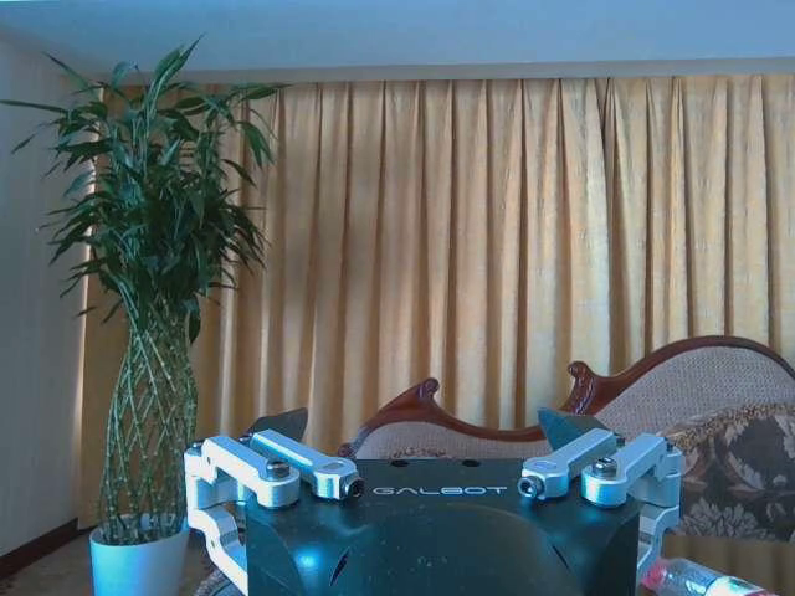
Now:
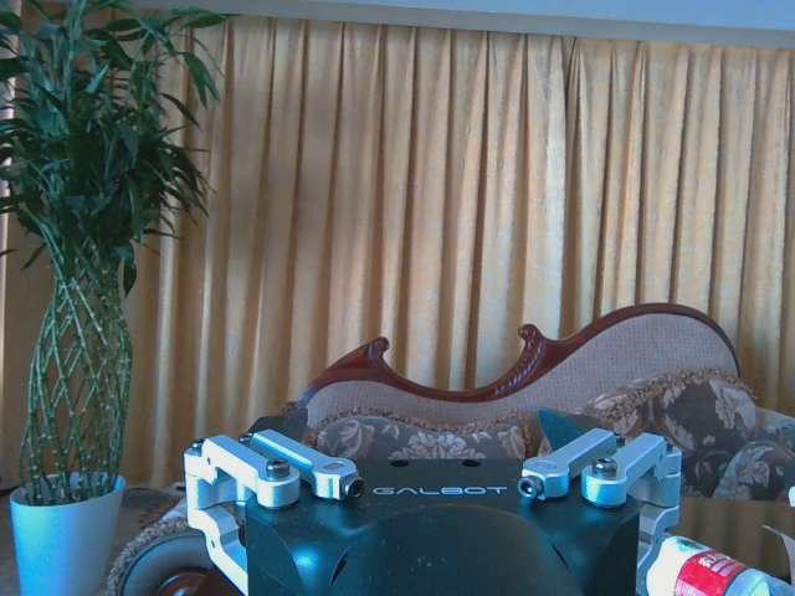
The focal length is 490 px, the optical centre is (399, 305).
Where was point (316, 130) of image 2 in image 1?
[361, 182]
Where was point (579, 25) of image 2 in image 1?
[608, 67]
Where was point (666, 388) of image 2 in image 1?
[727, 424]
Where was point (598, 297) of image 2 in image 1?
[649, 331]
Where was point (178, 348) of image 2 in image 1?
[237, 392]
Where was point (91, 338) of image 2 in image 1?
[161, 385]
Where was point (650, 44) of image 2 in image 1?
[685, 78]
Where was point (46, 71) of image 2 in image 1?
[126, 148]
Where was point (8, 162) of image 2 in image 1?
[90, 229]
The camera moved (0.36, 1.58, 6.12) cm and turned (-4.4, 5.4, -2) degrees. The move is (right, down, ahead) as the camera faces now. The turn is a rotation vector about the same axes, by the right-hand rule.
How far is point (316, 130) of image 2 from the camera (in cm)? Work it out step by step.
Match in image 1: (361, 182)
Lens distortion: small
Without the rotation = (361, 182) rotated by (4.4, -5.4, 2) degrees = (318, 137)
Disparity in y = 137 - 130 = 7 px, too small to triangulate
Estimated depth ≈ 233.2 cm
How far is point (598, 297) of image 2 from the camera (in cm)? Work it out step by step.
Match in image 1: (649, 331)
Lens distortion: small
Without the rotation = (649, 331) rotated by (4.4, -5.4, 2) degrees = (593, 301)
Disparity in x = 593 - 598 = -5 px, too small to triangulate
Estimated depth ≈ 240.4 cm
